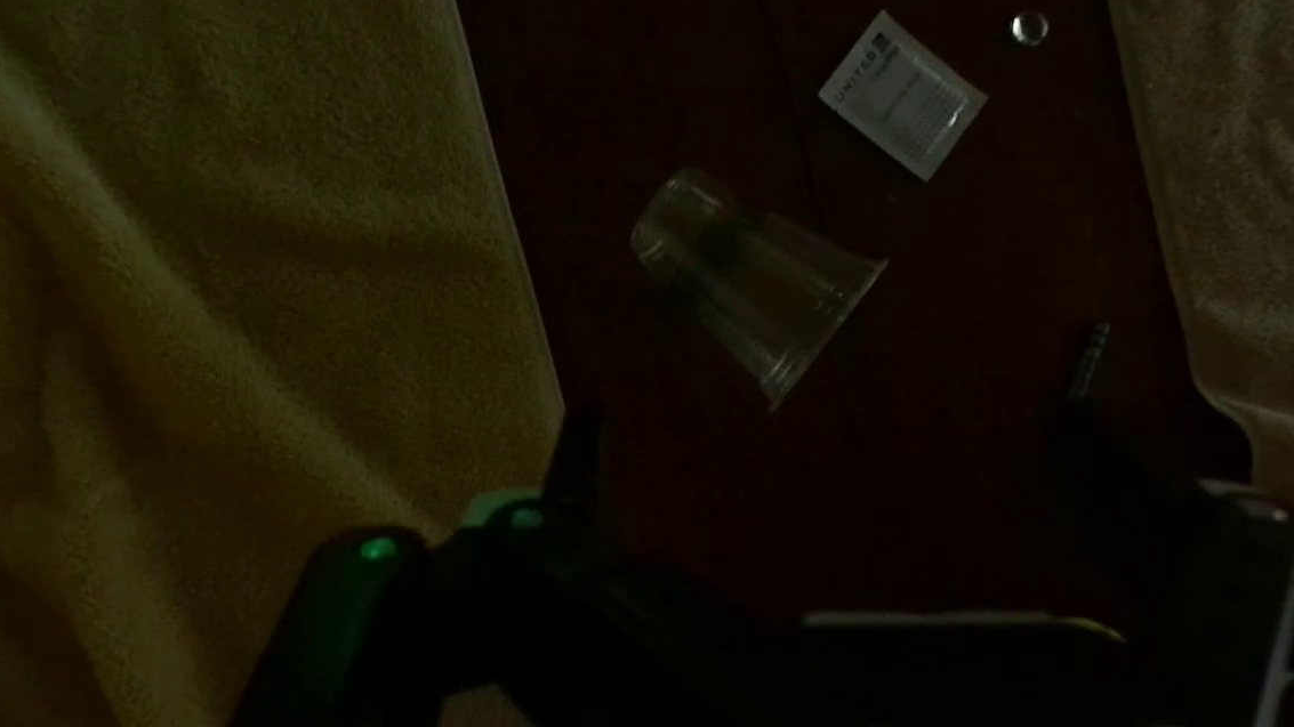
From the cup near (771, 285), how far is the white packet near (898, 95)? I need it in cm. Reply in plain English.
In the real scene, the cup near (771, 285) and the white packet near (898, 95) are separated by 15.0 cm, point to point.
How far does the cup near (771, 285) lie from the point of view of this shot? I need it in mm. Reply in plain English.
Along the camera's viewing axis, the cup near (771, 285) is 406 mm out.
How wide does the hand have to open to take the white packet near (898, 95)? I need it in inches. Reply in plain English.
The span of the white packet near (898, 95) from edge to edge is 3.1 in.
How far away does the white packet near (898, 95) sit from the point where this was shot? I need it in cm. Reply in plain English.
Relative to the camera, the white packet near (898, 95) sits at a depth of 47.2 cm.
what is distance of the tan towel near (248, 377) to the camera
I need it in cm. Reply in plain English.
In this image, the depth of the tan towel near (248, 377) is roughly 41.5 cm.
